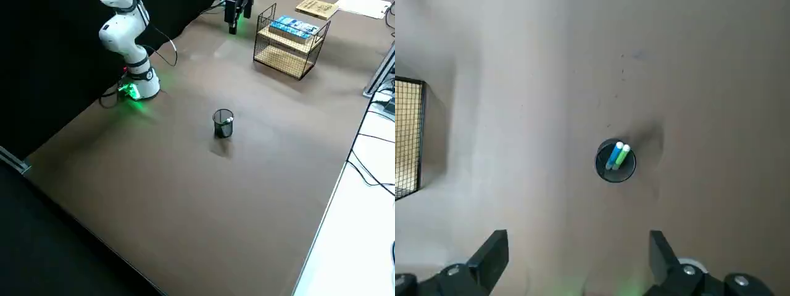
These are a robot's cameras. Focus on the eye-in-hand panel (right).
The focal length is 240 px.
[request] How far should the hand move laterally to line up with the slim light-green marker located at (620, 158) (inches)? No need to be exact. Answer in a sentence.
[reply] Measured left/right from the fingertips, the slim light-green marker located at (620, 158) sits 3 in right.
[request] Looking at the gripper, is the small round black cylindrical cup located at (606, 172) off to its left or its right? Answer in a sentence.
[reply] To bring the tool in line with the small round black cylindrical cup located at (606, 172), nudge it right.
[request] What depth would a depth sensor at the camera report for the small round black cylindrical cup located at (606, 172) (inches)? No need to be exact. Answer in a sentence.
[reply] In camera coordinates, the small round black cylindrical cup located at (606, 172) has a depth of 23 in.
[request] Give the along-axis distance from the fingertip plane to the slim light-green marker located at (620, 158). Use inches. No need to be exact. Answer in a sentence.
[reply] The axial distance from the jaws to the slim light-green marker located at (620, 158) is 15 in.
